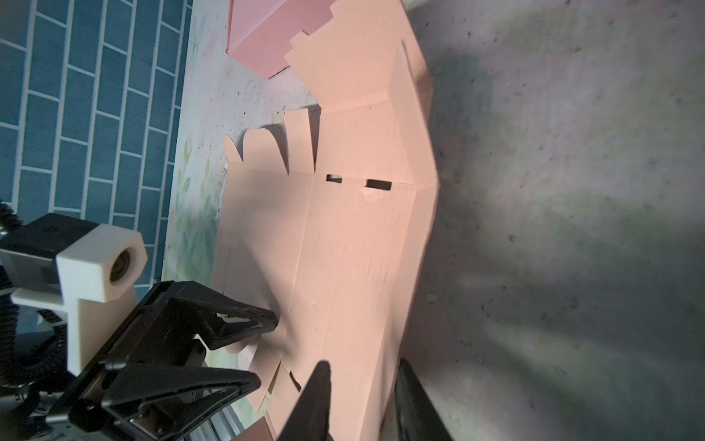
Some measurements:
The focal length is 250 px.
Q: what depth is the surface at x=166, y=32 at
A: 563 millimetres.
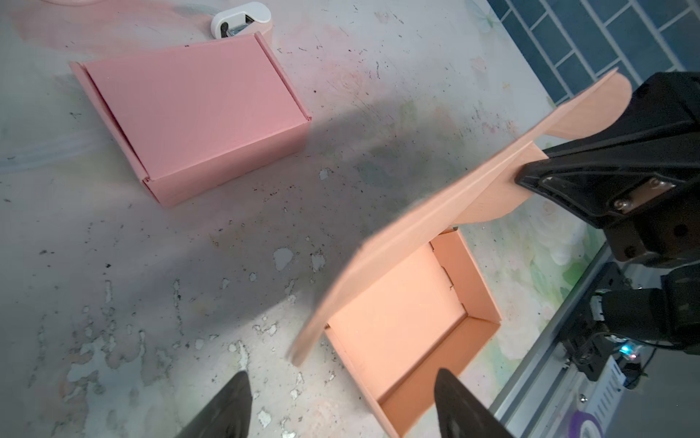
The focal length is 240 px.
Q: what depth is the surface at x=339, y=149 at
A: 297 millimetres.
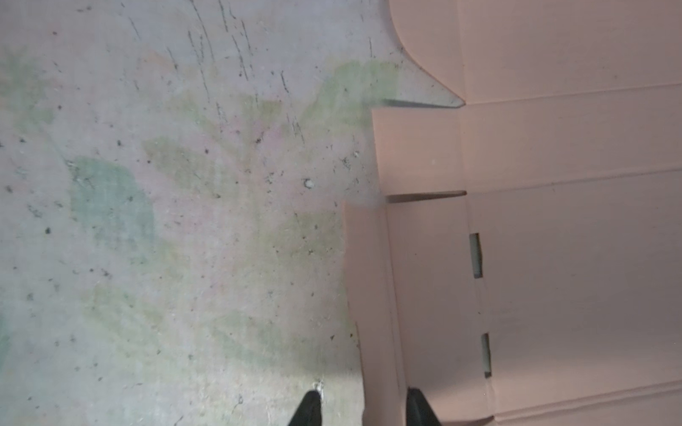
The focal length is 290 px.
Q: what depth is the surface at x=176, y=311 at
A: 133 millimetres.
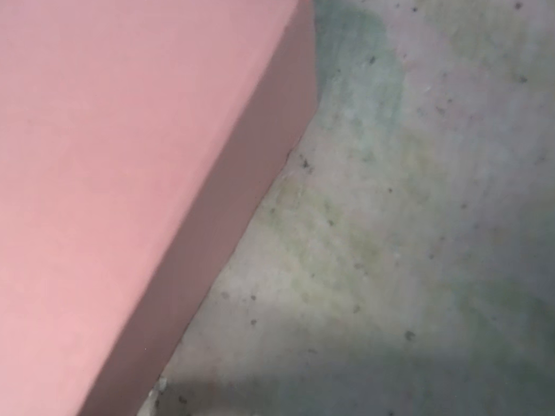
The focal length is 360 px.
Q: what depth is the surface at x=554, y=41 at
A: 117 millimetres.
